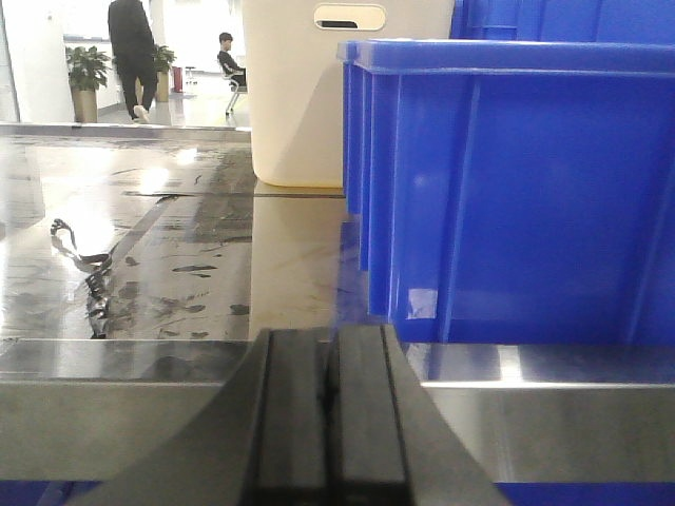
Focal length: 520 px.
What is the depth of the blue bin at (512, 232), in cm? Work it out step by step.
Real size ~ 15.8 cm
Edges: (512, 42), (512, 343)
Size in the image = 343 - 42 = 301 px
Depth = focal length * real size / size in the image = 520 * 15.8 / 301 = 27.3 cm
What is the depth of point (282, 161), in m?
0.624
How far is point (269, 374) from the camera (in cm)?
9.5
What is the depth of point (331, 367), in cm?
9.7
